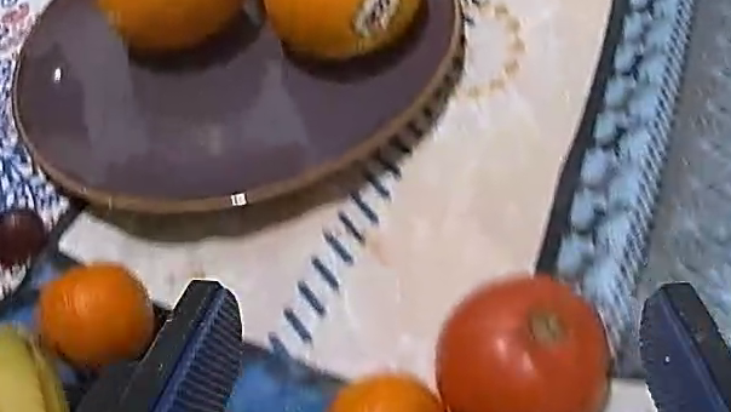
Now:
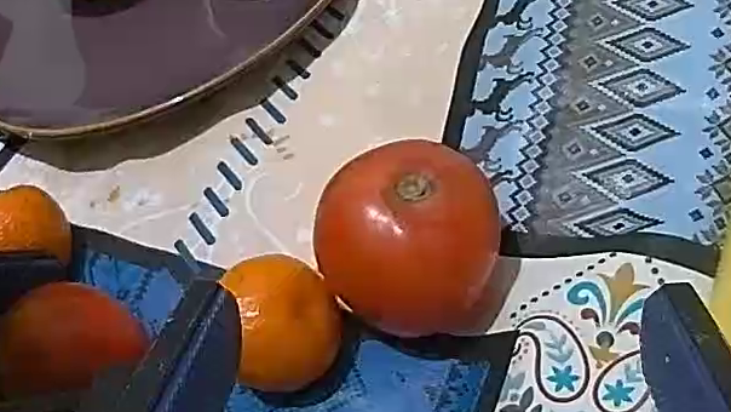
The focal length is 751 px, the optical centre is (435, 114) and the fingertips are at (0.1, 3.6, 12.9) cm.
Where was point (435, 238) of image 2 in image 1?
[561, 379]
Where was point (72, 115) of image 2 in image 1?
[149, 185]
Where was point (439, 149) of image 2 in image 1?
[555, 284]
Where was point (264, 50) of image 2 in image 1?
[361, 147]
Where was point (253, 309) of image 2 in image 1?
out of view
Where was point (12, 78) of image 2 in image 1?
[88, 141]
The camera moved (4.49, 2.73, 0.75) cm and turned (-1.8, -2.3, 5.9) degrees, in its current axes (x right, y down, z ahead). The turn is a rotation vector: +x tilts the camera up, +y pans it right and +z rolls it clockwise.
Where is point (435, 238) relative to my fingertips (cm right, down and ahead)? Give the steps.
Same point in image 1: (561, 379)
Lens distortion: significant, but it mostly cancels in the depth
Corrected for the turn = (561, 379) rotated by (1.8, 2.3, -5.9) degrees = (616, 339)
Disparity in x = 616 - 435 = 181 px
Pixels from centre = 616 - 435 = 181 px
Depth = (focal length × move right - pixels from centre × move ahead) / disparity = (751 × 4.49 - 181 × 0.75) / 181 = (3371.99 - 135.75) / 181 = 3236.24 / 181 = 17.9 cm
Right of the camera = (x - centre x) × depth / focal length = (435 - 435) × 17.9 / 751 = 0.0 cm
Down from the camera = (y - centre y) × depth / focal length = (238 - 114) × 17.9 / 751 = 3.0 cm
From the fingertips = (right, down, depth) - fingertips = (0.0, 3.0, 17.9) - (0.1, 3.6, 12.9) = (-0.1, -0.6, 5.0) cm
Is that point where the fingertips would close? no
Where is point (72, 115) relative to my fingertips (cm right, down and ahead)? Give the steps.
Same point in image 1: (149, 185)
Lens distortion: too large to triangulate
Estimated depth ≈ 25.9 cm
Right of the camera ≈ -13.7 cm
Down from the camera ≈ 0.0 cm
From the fingertips = (right, down, depth) - fingertips = (-13.7, 0.0, 25.9) - (0.1, 3.6, 12.9) = (-13.8, -3.6, 13.0) cm
Is that point where the fingertips would close? no
